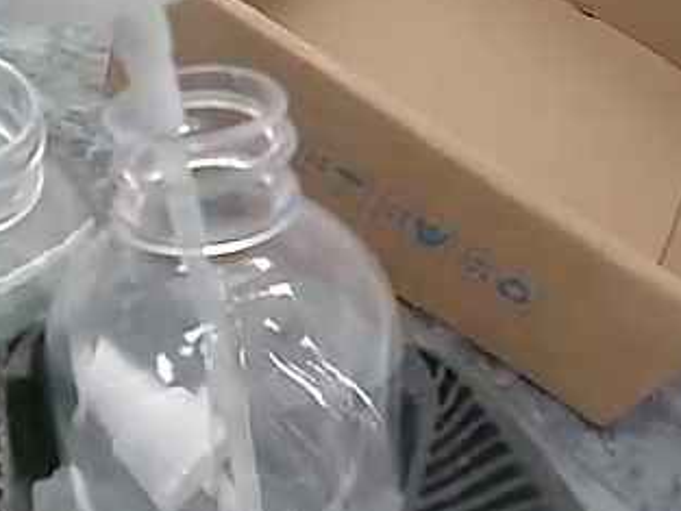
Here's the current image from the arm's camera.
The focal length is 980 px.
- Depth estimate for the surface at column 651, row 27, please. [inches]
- 12.7 inches.
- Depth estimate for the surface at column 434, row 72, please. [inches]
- 11.6 inches.
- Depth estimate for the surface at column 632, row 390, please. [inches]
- 9.1 inches.
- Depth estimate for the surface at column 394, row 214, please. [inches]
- 8.8 inches.
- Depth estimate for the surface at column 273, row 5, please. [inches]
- 11.3 inches.
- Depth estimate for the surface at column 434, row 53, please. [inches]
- 11.7 inches.
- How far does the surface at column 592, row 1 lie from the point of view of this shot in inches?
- 12.8 inches.
